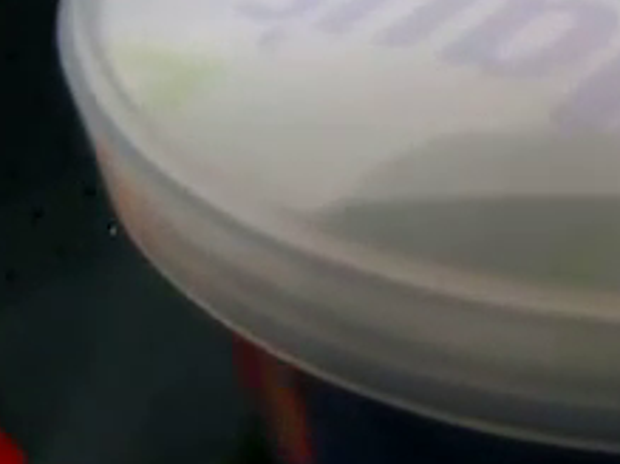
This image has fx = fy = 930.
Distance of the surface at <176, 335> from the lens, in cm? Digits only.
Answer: 43.2
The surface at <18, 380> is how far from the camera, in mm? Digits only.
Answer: 436
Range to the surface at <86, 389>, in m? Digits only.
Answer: 0.420
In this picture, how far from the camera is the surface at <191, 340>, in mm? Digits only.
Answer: 426
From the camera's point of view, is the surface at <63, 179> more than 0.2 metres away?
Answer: Yes
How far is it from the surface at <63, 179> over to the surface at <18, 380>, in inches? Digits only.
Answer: 3.7
